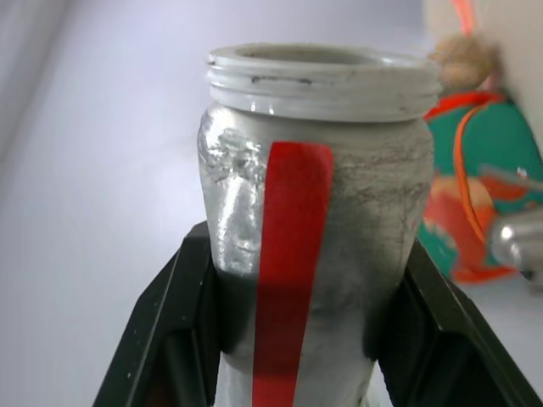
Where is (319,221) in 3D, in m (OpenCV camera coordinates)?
(0.008, 0.003, 0.056)

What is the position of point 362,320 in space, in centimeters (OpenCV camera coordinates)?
(1.8, 2.3, 6.6)

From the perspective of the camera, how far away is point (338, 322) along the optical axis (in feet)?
0.211

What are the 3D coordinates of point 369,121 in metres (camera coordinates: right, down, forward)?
(0.016, -0.014, 0.055)

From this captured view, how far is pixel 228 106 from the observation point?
0.199 ft

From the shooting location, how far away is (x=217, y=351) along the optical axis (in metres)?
0.073

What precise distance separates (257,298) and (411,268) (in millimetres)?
33

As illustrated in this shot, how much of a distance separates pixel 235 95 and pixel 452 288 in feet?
0.184

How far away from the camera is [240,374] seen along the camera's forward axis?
0.245 ft

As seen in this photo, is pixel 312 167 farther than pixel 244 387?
No

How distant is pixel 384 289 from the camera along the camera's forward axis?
0.064 m

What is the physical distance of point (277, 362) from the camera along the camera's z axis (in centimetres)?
6.9

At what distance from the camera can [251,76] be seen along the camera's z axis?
0.185ft

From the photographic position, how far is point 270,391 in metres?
0.073

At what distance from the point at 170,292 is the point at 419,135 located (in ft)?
0.177

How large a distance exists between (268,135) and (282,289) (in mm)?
28

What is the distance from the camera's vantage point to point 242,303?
0.214 feet

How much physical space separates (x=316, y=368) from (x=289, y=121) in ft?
0.168

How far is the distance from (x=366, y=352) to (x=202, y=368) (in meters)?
0.036
